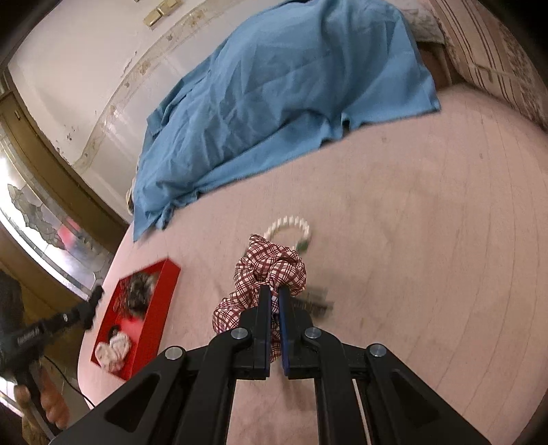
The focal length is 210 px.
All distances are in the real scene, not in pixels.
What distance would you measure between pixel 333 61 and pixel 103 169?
1325mm

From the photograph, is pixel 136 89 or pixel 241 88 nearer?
pixel 241 88

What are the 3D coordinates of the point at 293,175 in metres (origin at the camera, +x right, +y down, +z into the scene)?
(0.041, -0.109, 0.359)

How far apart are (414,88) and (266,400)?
551mm

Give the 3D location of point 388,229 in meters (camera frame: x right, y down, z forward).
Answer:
(0.122, -0.008, 0.194)

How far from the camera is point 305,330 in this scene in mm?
76

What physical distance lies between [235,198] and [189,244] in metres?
0.133

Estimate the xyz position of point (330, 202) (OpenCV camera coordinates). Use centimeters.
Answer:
(7.9, -4.5, 26.7)

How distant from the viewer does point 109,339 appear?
33.9 cm

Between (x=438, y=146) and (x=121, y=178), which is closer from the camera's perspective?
(x=438, y=146)

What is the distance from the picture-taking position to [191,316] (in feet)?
0.888

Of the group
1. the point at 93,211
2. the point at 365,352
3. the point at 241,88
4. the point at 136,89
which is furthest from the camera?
the point at 93,211

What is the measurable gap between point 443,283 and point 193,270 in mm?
347

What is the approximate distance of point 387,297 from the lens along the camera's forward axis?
0.506 feet

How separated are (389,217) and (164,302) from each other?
1.139ft

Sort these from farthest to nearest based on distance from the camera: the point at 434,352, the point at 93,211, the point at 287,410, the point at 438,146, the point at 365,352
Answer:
the point at 93,211, the point at 438,146, the point at 287,410, the point at 434,352, the point at 365,352

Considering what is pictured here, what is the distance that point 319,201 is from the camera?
0.924 feet

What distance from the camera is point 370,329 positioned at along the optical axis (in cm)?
14.6

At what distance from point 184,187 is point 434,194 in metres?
0.609

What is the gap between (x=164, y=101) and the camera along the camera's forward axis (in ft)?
2.116

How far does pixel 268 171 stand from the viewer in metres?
0.422

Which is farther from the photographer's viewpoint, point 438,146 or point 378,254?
point 438,146

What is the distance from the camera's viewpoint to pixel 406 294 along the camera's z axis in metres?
0.145
